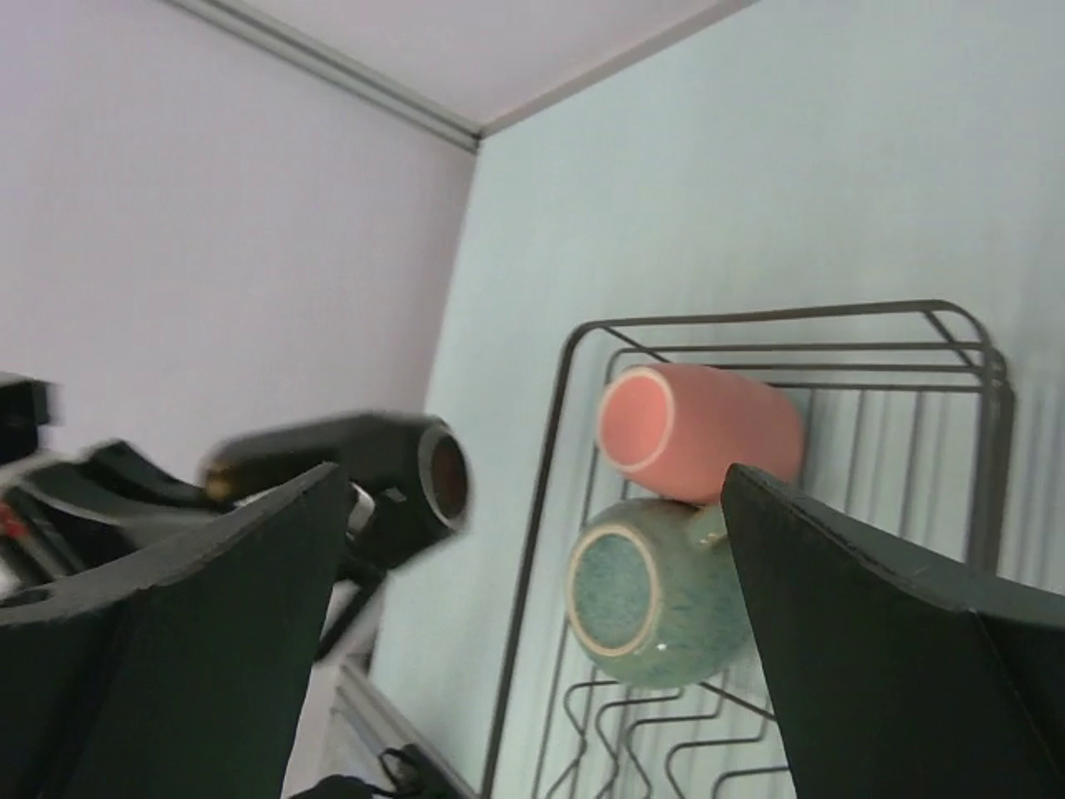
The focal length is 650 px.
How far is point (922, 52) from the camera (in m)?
0.390
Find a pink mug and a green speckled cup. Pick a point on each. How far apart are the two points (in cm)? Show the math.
Pink mug: at (678, 423), depth ≈ 32.3 cm
Green speckled cup: at (656, 611), depth ≈ 33.2 cm
Offset across the image ≈ 9.7 cm
Depth offset = 33.2 - 32.3 = 0.9 cm
Distance = √(offset across the image² + depth offset²) = √(9.7² + 0.9²) = 9.7 cm
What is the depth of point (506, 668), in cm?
58.7
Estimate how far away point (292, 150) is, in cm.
77.6
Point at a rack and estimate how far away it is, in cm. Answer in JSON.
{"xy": [901, 390], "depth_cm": 35.8}
